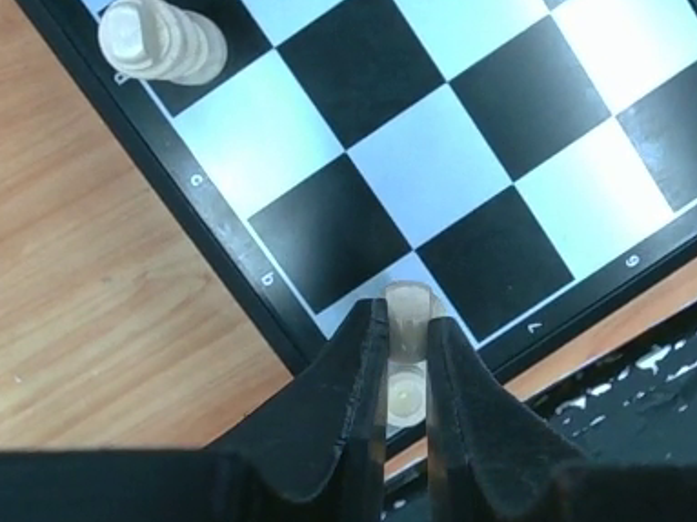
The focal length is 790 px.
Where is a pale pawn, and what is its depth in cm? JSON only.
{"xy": [157, 40], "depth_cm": 15.0}
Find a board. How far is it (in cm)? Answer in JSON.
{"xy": [581, 0], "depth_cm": 20.0}
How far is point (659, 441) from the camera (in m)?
0.240
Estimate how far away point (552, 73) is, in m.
0.203
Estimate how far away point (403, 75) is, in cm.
20.1
